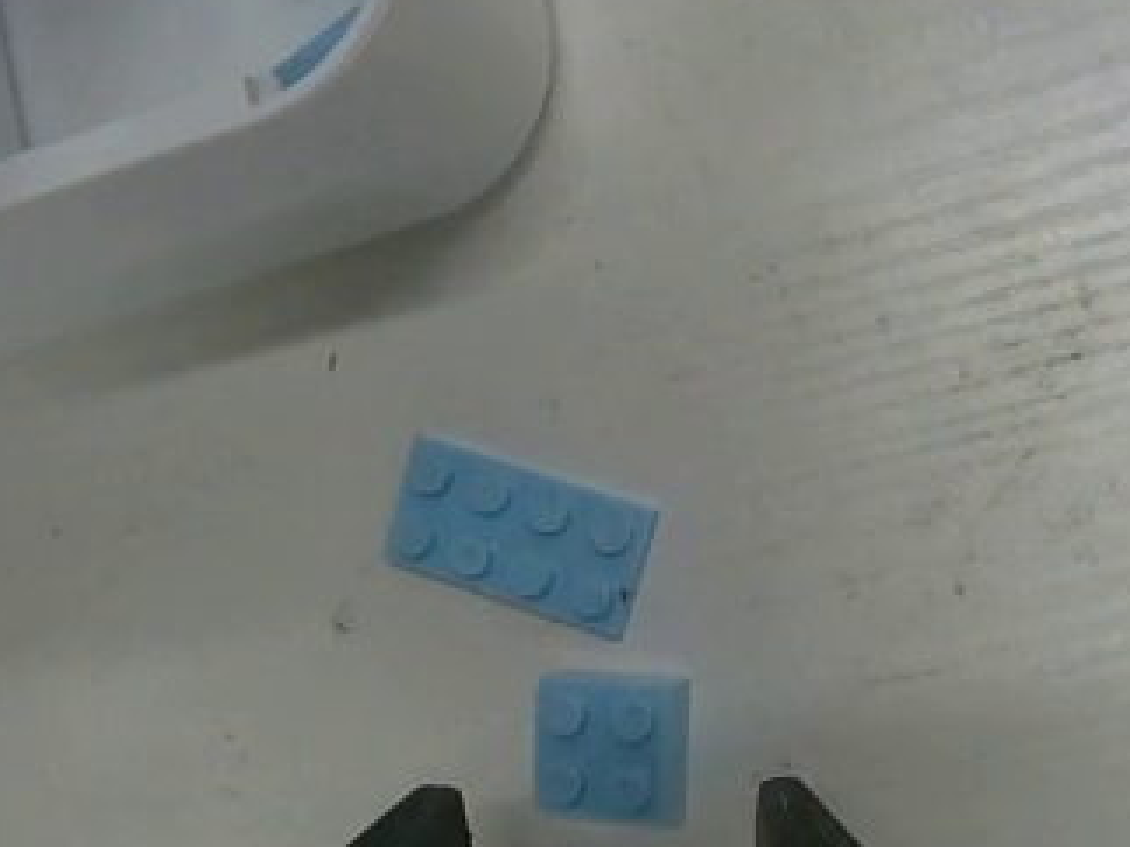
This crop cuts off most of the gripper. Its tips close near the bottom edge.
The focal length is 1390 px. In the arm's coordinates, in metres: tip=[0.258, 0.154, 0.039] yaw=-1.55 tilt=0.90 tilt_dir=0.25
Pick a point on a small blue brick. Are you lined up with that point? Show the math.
Small blue brick: pixel (606, 729)
Going straight down, the gripper lands at: (630, 803)
Gap right in the picture: about -0.003 m
Gap up in the picture: about 0.008 m
Picture right, in the arm's axes = (cos(yaw), sin(yaw)) = (cos(-1.55), sin(-1.55)) = (0.021, -1.000)
Picture up, in the arm's axes = (-sin(yaw), cos(yaw)) = (1.000, 0.021)
Move = gap right * picture right + gap up * picture up = -0.003 * (0.021, -1.000) + 0.008 * (1.000, 0.021) = (0.008, 0.003) m
New position = tip + move = (0.258, 0.154) + (0.008, 0.003) = (0.266, 0.157) m
Length of the move = sqrt(0.008^2 + 0.003^2) = 0.009 m
Lined up (within 0.02 m)? 0.009 < 0.02, so yes
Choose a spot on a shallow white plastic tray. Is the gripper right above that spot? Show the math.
Shallow white plastic tray: pixel (173, 176)
Going straight down, the gripper lands at: (630, 803)
Gap right in the picture: about -0.035 m
Gap up in the picture: about 0.065 m
Picture right, in the arm's axes = (cos(yaw), sin(yaw)) = (cos(-1.55), sin(-1.55)) = (0.021, -1.000)
Picture up, in the arm's axes = (-sin(yaw), cos(yaw)) = (1.000, 0.021)
Move = gap right * picture right + gap up * picture up = -0.035 * (0.021, -1.000) + 0.065 * (1.000, 0.021) = (0.064, 0.036) m
New position = tip + move = (0.258, 0.154) + (0.064, 0.036) = (0.322, 0.190) m
Length of the move = sqrt(0.064^2 + 0.036^2) = 0.073 m
Lined up (within 0.02 m)? 0.073 >= 0.02, so no
